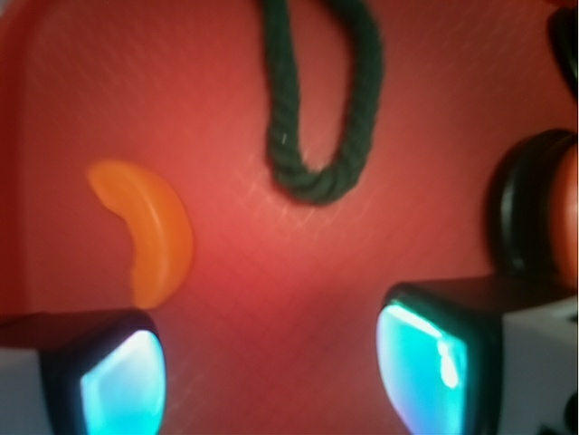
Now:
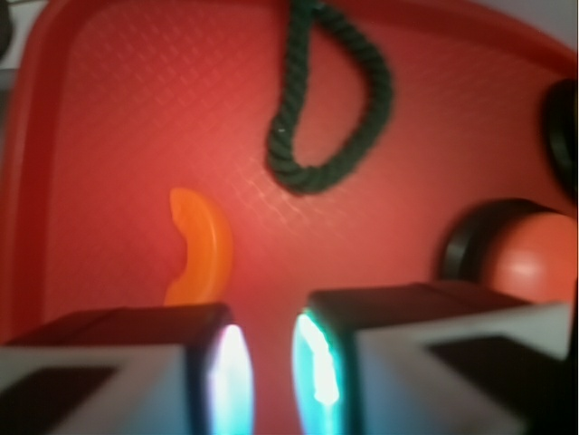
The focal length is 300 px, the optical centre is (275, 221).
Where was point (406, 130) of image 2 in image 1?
[418, 76]
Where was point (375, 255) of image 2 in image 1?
[411, 226]
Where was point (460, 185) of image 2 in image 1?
[491, 129]
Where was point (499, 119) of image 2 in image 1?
[515, 50]
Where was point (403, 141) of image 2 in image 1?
[417, 89]
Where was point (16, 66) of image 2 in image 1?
out of view
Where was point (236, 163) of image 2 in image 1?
[227, 147]
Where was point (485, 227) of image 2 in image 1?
[534, 169]
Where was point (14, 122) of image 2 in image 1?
out of view
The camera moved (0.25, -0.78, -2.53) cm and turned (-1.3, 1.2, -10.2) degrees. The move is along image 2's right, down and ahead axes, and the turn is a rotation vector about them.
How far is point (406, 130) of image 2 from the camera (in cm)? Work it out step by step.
Same point in image 1: (418, 76)
Lens distortion: too large to triangulate
Depth by eye ≈ 15.2 cm
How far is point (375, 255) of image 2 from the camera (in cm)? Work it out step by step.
Same point in image 1: (411, 226)
Lens distortion: small
Corrected for the turn = (411, 226) rotated by (1.3, -1.2, 10.2) degrees = (401, 242)
Disparity in x = 401 - 375 = 26 px
Pixels from centre = 401 - 275 = 126 px
Depth = (focal length · move right - pixels from centre · move ahead) / disparity = (300 · 0.25 - 126 · (-2.53)) / 26 = (75 - (-318.78)) / 26 = 393.78 / 26 = 15.1 cm
